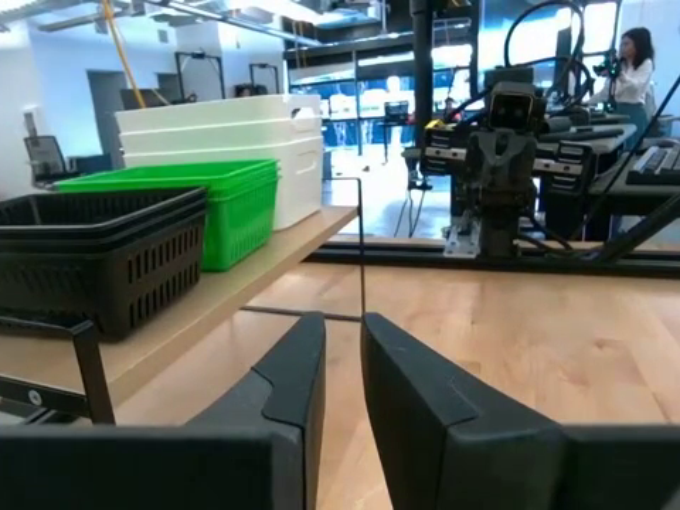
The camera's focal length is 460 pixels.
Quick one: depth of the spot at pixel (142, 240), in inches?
Approximately 8.9 inches.
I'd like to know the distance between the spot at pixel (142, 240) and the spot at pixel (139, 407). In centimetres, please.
Approximately 27.0 centimetres.
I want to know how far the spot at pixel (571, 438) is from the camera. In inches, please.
Approximately 1.5 inches.
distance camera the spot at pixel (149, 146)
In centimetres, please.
Approximately 44.0 centimetres.
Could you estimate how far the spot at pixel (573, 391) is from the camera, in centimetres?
Approximately 42.8 centimetres.
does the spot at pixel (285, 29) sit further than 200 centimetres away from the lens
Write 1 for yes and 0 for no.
1
